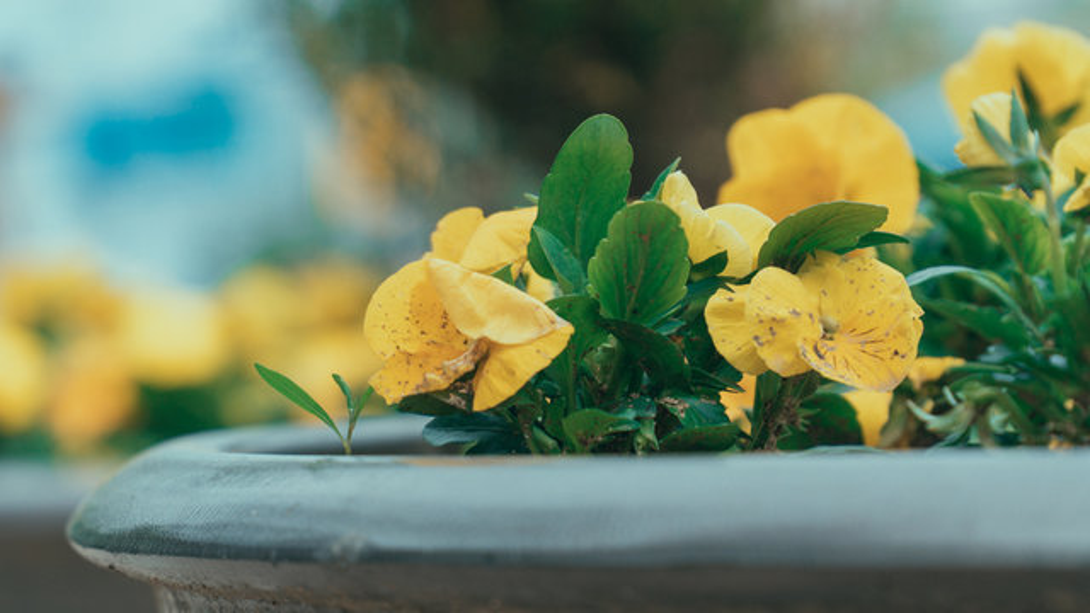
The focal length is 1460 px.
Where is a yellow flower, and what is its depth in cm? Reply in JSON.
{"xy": [821, 322], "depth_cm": 34.3}
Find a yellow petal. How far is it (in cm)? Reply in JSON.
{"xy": [489, 305], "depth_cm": 32.7}
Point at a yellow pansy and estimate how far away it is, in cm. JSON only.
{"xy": [458, 332], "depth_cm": 34.5}
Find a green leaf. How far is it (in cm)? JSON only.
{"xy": [583, 189], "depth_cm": 35.1}
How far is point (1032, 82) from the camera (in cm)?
44.4
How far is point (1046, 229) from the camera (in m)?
0.392
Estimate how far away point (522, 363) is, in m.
0.322
